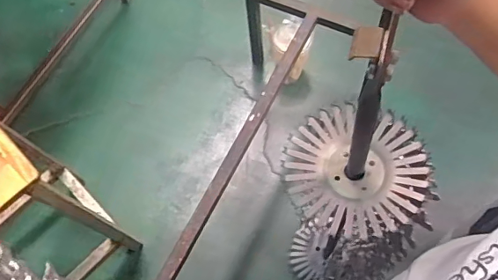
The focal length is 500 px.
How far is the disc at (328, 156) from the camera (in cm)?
71.5
